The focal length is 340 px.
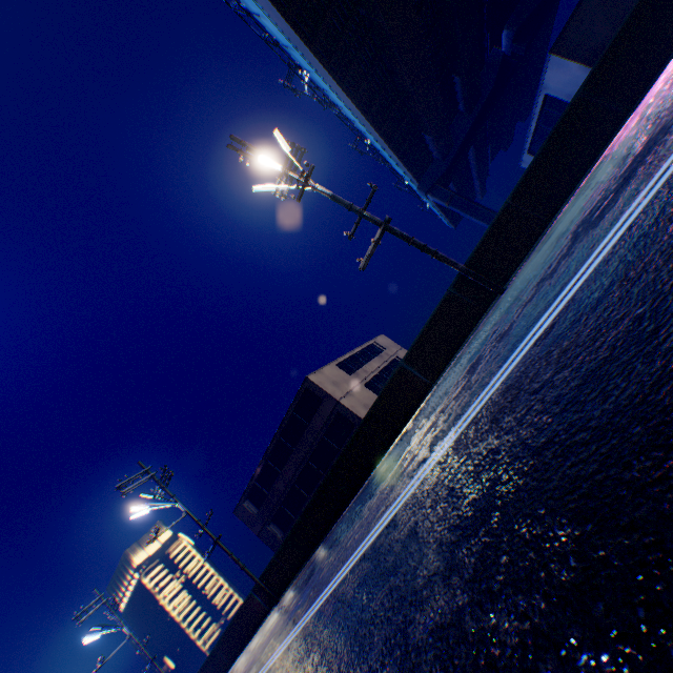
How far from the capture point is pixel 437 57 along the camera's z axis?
27688 mm

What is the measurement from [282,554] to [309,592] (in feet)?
34.6

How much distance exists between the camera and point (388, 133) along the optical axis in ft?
96.1

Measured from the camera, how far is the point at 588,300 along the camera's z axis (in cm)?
212

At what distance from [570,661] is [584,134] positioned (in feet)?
36.5

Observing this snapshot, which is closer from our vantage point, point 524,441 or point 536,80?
point 524,441

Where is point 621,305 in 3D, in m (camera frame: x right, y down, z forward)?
(1.36, -0.15, 1.60)

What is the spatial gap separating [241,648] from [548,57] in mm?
33751

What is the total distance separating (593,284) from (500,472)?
4.79ft

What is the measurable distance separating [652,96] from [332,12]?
658 inches

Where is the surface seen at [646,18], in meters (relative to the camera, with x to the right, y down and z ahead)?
(6.98, -7.17, 7.59)

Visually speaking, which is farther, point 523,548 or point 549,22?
point 549,22

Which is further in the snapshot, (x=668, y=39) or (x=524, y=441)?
(x=668, y=39)

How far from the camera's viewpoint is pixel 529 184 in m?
9.00

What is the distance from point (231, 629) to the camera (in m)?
17.5

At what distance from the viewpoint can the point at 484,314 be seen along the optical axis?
988 centimetres

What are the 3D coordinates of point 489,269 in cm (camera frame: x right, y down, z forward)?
(443, -193, 974)

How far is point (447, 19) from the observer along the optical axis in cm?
2498

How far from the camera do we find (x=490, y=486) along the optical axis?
1.67 meters

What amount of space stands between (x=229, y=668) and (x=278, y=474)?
40.5ft

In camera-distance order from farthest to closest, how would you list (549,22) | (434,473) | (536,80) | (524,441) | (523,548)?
(536,80)
(549,22)
(434,473)
(524,441)
(523,548)

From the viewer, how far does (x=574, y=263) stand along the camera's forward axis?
319 centimetres

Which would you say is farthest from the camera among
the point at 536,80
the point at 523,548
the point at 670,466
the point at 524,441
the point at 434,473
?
the point at 536,80
